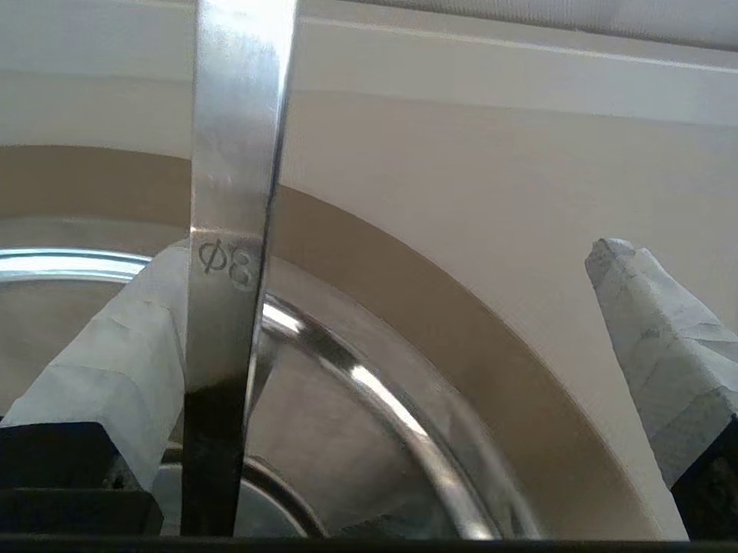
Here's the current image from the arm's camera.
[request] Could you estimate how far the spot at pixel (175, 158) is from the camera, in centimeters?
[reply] 16.6 cm
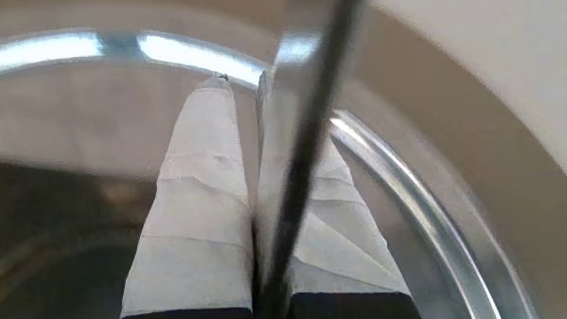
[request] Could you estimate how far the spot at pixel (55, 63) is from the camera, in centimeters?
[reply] 19.0 cm
